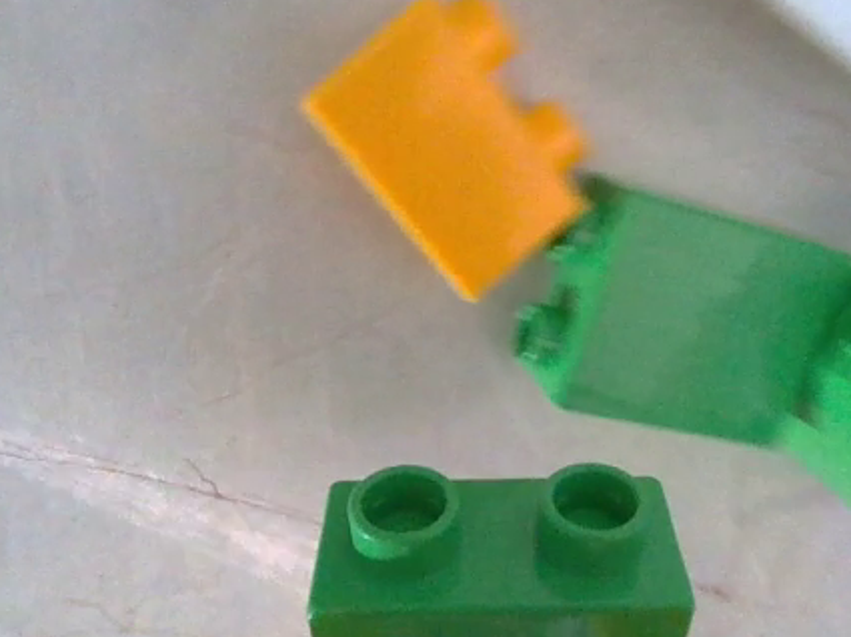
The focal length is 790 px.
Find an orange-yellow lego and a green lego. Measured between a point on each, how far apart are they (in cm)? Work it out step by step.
Orange-yellow lego: pixel (469, 167), depth ≈ 9.5 cm
Green lego: pixel (499, 621), depth ≈ 6.5 cm
Gap across the image ≈ 4.7 cm
Depth gap = 9.5 - 6.5 = 3.0 cm
Total distance = √(gap across the image² + depth gap²) = √(4.7² + 3.0²) = 5.6 cm
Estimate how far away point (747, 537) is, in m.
0.150
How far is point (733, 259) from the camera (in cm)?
10.8
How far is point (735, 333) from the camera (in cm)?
11.3
